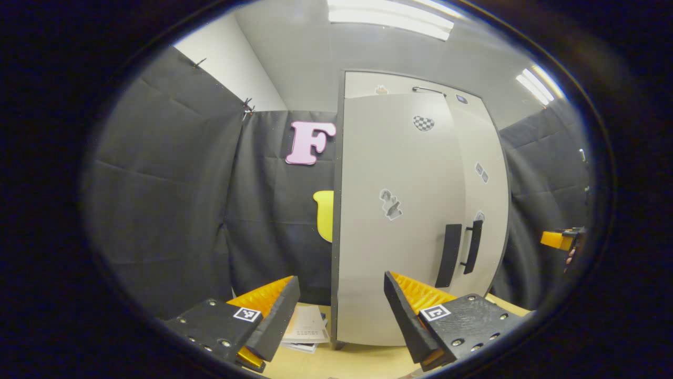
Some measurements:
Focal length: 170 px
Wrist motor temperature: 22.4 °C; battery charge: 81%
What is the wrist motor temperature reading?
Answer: The wrist motor temperature is 22.4 °C.
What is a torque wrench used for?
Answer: It is used to tighten bolts or nuts to a set torque.
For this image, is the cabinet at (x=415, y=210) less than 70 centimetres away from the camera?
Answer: Yes.
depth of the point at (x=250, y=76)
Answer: 143.7 centimetres.
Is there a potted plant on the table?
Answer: No, there isn't one.
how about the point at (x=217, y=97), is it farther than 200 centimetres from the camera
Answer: No.
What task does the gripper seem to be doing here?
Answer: It seems to be approaching the cabinet, perhaps to open or close its door.
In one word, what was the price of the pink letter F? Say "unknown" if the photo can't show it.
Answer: Unknown
